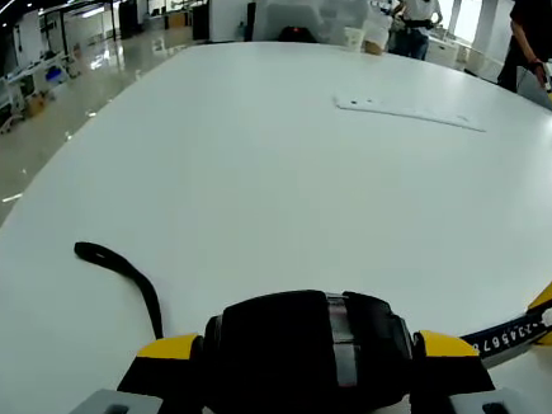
Question: Determine whether the surface at x=432, y=219 is positioned at a distance of less than 0.096 m from the camera.
Answer: no

Question: Which object, the surface at x=409, y=3 or the surface at x=443, y=231, has more distance to the camera?
Answer: surface at x=409, y=3

Question: From where this photo was taken, how far away is the surface at x=448, y=346 (m)?
Answer: 0.074

Question: Which is farther away in this picture, the surface at x=453, y=187 or the surface at x=190, y=26?
Answer: surface at x=190, y=26

Question: what depth is the surface at x=460, y=10 at
Answer in m.
Answer: 3.507

Question: Estimate how far the surface at x=190, y=26 lies from the surface at x=460, y=10 in the physical scene. Answer in m.
Answer: 5.624

Question: How far are the surface at x=432, y=219 and the surface at x=409, y=3 from each other (m)?
Answer: 2.940

Question: Estimate the distance that separates the surface at x=448, y=346 and the surface at x=443, y=231. Answer in m.
Answer: 0.177

